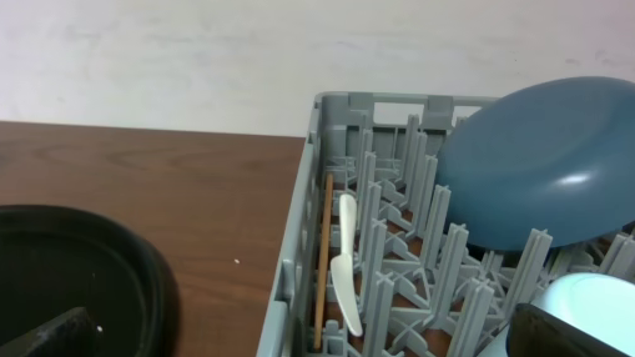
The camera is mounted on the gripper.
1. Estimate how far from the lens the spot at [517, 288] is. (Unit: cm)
28.5 cm
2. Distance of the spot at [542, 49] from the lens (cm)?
53.3 cm
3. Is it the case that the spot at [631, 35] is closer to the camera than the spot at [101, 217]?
no
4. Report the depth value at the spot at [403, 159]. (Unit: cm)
47.2 cm
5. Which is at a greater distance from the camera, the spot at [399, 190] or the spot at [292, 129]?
the spot at [292, 129]
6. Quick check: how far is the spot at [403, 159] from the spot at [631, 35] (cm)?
33.2 cm
